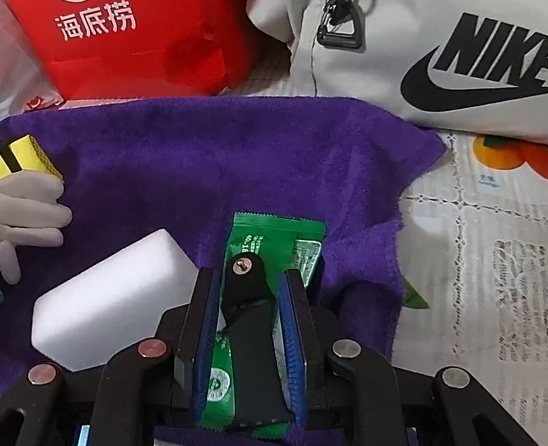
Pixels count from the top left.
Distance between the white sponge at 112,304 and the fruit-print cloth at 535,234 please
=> The Euclidean distance from the white sponge at 112,304 to the fruit-print cloth at 535,234 measures 24.5 centimetres.
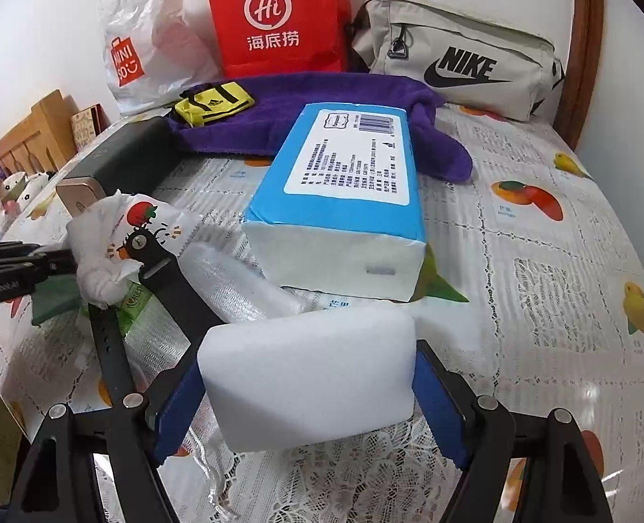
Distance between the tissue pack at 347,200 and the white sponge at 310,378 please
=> The Euclidean distance from the tissue pack at 347,200 to the white sponge at 310,378 measures 8.5 centimetres.
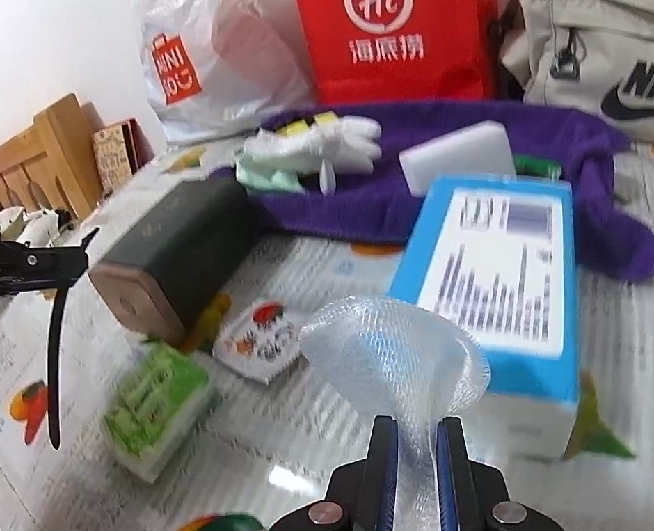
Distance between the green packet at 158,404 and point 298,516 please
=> The Euclidean distance from the green packet at 158,404 to point 298,516 measures 17.8 centimetres.
